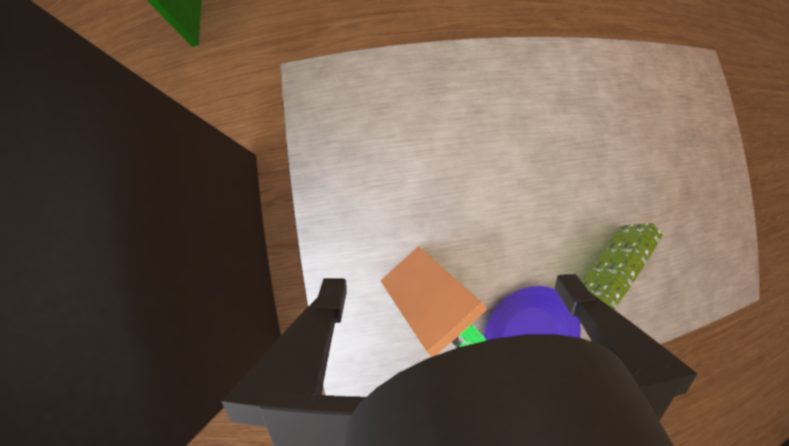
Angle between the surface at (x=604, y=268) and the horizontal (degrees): 90 deg
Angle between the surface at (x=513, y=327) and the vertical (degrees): 90 deg
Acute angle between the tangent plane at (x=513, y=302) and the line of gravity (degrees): 69 deg
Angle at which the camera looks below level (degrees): 87 deg
